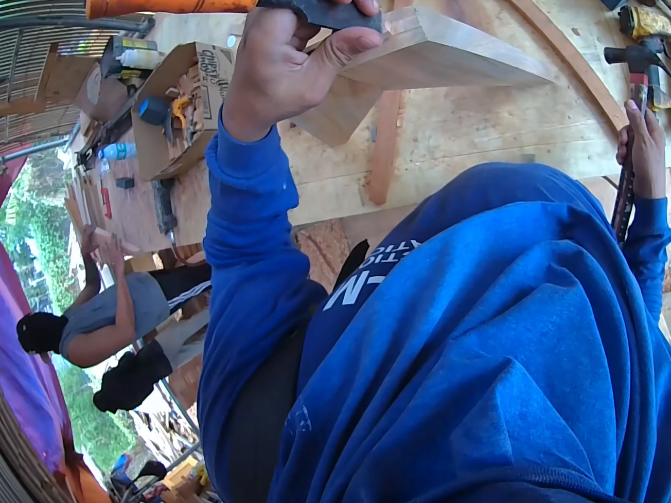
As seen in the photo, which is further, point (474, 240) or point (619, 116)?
point (619, 116)

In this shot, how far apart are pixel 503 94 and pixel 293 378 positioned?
54.5 cm

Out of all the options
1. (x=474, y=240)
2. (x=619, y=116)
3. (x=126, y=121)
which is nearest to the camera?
(x=474, y=240)

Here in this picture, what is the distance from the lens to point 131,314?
3.670 ft

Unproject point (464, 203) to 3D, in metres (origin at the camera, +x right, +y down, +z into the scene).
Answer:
(0.127, -0.047, 0.291)

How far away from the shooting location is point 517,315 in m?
0.161

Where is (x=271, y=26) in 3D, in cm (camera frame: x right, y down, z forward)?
(-4.0, -12.1, 14.0)

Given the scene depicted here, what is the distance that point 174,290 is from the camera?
1.325 metres

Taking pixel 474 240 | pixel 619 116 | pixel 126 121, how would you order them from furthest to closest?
pixel 126 121 → pixel 619 116 → pixel 474 240

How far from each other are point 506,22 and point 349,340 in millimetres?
587

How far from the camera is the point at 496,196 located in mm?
277

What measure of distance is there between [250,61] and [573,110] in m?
0.531

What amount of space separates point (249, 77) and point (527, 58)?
1.240 ft

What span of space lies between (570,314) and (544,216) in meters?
0.117

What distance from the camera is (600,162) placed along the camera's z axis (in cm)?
39.2

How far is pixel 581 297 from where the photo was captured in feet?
0.497

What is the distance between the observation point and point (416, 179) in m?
0.588

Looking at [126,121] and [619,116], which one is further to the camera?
[126,121]

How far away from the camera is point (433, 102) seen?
52.3 centimetres

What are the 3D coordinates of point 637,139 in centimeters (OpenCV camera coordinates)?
(37.3, -13.5, 24.0)

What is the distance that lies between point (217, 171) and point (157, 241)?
40.49 inches

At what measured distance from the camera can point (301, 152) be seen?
0.695 m
